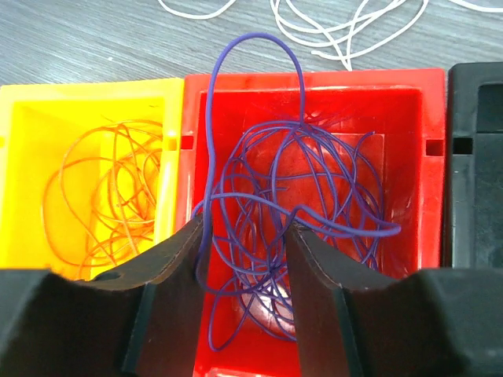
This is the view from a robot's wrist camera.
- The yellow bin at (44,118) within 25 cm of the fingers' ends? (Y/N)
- Y
